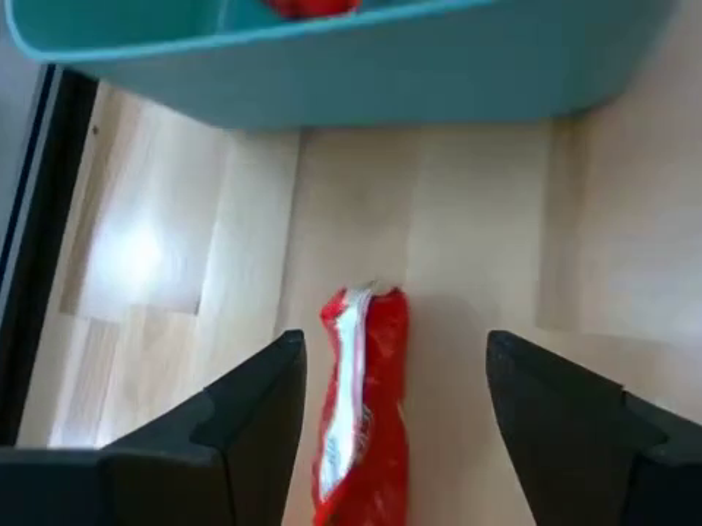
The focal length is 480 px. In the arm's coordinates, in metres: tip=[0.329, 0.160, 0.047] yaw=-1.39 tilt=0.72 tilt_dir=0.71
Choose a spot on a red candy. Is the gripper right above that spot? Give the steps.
Red candy: at (359, 402)
Where the gripper would land: (450, 361)
Error right in the image ≈ -0.022 m
Error up in the image ≈ -0.012 m
Image right, in the arm's axes = (cos(yaw), sin(yaw)) = (cos(-1.39), sin(-1.39)) = (0.180, -0.984)
Image up, in the arm's axes = (-sin(yaw), cos(yaw)) = (0.984, 0.180)
Move = error right × image right + error up × image up = -0.022 × (0.180, -0.984) + (-0.012) × (0.984, 0.180) = (-0.016, 0.019) m
New position = tip + move = (0.329, 0.160) + (-0.016, 0.019) = (0.313, 0.179) m
Length of the move = √((-0.016)² + 0.019²) = 0.025 m
Lined up (within 0.02 m)? 0.025 ≥ 0.02, so no
